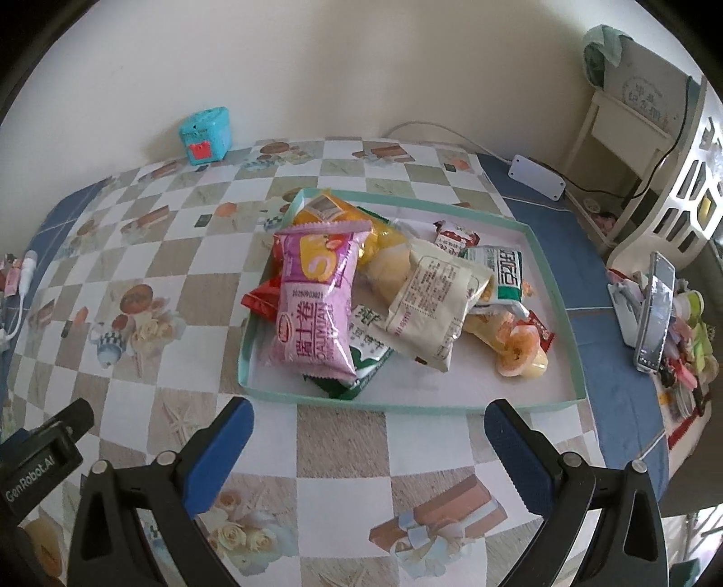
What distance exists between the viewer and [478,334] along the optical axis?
0.721 ft

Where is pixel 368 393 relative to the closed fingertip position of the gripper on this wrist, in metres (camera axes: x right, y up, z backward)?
(0.000, -0.022, -0.078)

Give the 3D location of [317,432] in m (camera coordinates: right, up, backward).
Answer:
(-0.036, -0.084, -0.190)

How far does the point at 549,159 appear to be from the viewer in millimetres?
467

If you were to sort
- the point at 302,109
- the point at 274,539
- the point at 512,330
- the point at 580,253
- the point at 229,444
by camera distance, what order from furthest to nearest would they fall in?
the point at 302,109 → the point at 580,253 → the point at 512,330 → the point at 274,539 → the point at 229,444

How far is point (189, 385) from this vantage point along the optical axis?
0.636ft

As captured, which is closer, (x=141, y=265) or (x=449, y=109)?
(x=141, y=265)

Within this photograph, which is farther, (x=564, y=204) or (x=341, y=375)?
(x=564, y=204)

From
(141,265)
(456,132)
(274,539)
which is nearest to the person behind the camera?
(274,539)

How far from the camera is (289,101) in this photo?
37.1 centimetres

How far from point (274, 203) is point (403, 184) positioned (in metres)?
0.182

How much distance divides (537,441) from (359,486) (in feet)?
0.462

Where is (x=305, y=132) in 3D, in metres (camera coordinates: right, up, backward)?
(-0.114, 0.349, -0.428)

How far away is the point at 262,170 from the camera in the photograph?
0.365m

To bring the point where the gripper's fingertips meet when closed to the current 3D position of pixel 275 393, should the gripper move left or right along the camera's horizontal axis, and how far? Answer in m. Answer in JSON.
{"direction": "left", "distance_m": 0.061}

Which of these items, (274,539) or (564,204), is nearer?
(274,539)

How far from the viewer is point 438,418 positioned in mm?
202

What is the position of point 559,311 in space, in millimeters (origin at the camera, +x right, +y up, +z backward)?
(206, 7, -246)

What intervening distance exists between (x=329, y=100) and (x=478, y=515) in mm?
600

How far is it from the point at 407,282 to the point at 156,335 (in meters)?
0.237

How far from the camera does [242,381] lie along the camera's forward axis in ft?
0.582

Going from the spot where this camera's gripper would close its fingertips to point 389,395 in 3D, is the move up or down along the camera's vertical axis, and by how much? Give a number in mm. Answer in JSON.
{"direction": "down", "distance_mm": 23}

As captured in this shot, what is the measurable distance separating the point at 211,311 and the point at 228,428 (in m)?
0.183

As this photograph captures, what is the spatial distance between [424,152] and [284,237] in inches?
15.00

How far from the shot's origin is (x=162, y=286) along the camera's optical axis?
0.241 meters

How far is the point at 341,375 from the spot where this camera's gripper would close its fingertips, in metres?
0.047

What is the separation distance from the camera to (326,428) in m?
0.192
